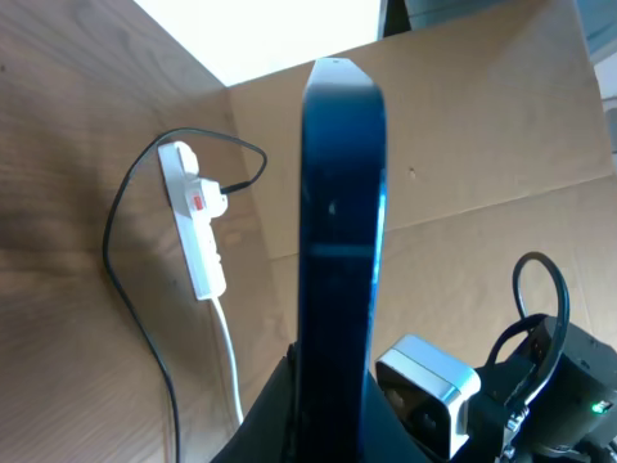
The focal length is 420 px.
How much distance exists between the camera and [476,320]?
0.901m

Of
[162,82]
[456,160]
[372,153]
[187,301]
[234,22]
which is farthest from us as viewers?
[456,160]

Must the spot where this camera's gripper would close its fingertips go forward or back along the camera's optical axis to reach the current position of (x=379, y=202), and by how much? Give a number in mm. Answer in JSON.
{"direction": "back", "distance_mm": 42}

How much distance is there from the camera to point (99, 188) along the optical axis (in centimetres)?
40.0

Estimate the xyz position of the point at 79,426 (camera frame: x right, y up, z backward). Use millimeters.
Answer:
(-165, -140, -304)

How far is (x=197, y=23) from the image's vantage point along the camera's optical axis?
706mm

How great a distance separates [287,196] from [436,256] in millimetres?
361

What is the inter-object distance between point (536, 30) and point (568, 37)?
0.214 ft

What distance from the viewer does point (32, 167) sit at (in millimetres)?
322

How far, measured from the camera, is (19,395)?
265mm

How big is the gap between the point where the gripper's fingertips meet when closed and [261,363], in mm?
686

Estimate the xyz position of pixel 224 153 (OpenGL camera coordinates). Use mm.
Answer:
(-166, 154, -836)

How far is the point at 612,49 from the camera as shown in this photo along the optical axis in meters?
1.976

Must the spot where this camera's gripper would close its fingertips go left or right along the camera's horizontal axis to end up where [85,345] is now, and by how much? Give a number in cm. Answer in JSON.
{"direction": "left", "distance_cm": 17.7}

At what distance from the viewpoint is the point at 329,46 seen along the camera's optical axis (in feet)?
2.943

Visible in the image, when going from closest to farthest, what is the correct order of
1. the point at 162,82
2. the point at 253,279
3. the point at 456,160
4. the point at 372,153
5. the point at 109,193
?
the point at 372,153
the point at 109,193
the point at 162,82
the point at 253,279
the point at 456,160

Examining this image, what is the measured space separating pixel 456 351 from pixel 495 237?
26.7 cm

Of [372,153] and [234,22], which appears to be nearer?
[372,153]

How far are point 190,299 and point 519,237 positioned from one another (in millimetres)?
693

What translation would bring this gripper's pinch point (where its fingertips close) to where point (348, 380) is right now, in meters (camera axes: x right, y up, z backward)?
(0.003, 0.013, 0.036)

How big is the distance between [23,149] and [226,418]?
1.310ft

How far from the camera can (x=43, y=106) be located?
13.79 inches

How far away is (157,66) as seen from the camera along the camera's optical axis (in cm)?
61.2

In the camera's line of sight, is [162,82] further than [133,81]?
Yes

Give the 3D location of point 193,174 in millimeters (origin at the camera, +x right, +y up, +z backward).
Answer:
(-150, 75, -555)

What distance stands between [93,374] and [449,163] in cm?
77.1

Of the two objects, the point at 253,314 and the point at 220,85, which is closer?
the point at 253,314
